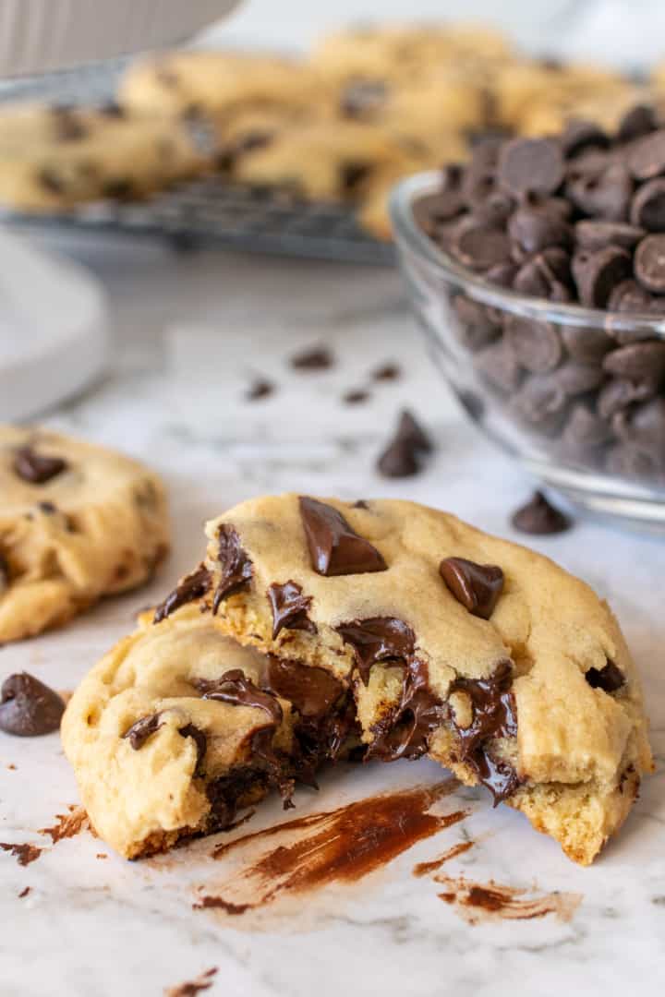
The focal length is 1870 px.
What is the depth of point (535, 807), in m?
0.269
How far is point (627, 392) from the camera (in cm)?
31.7
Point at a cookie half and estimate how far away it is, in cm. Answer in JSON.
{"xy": [447, 650], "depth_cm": 26.7}
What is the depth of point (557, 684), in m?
0.268
